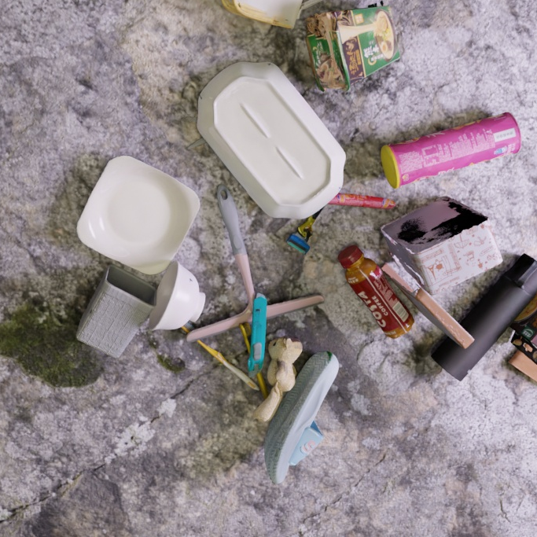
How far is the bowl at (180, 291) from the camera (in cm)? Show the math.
Opposite edges: (175, 260), (175, 329)
Actual size: about 11.1 cm
Size in the image = 329 - 260 = 69 px
Focal length: about 720 px
Distance = focal length * actual size / size in the image = 720 * 11.1 / 69 = 115.8 cm
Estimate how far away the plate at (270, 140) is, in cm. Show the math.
Opposite edges: (217, 73), (324, 206)
Actual size: about 26.4 cm
Size in the image = sqrt((324 - 217)^2 + (206 - 73)^2) = 171 px
Distance = focal length * actual size / size in the image = 720 * 26.4 / 171 = 111.2 cm
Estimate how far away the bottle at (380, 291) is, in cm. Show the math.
Opposite edges: (344, 247), (406, 333)
Actual size: about 17.8 cm
Size in the image = sqrt((406 - 344)^2 + (333 - 247)^2) = 106 px
Distance = focal length * actual size / size in the image = 720 * 17.8 / 106 = 120.9 cm
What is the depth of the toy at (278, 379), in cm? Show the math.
Opposite edges: (287, 337), (268, 421)
Actual size: about 14.8 cm
Size in the image = sqrt((287 - 268)^2 + (421 - 337)^2) = 86 px
Distance = focal length * actual size / size in the image = 720 * 14.8 / 86 = 123.9 cm
